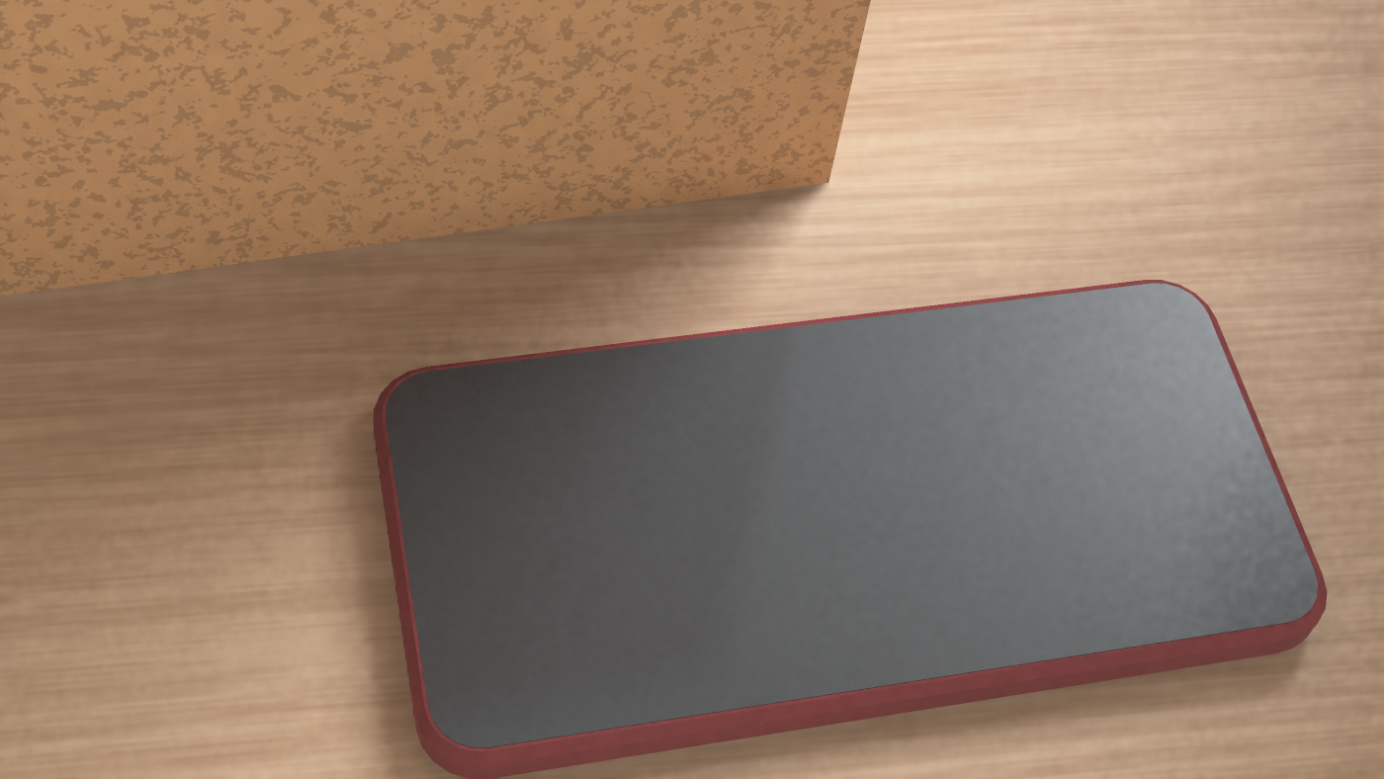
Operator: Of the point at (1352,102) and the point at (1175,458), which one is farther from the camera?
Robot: point at (1352,102)
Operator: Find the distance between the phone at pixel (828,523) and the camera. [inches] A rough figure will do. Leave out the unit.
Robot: 12
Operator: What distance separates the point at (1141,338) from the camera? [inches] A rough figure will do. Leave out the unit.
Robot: 13
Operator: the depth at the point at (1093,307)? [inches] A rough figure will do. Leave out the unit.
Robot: 13
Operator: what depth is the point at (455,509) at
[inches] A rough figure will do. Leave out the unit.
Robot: 12
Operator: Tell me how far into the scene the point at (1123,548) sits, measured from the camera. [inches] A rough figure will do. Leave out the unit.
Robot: 12
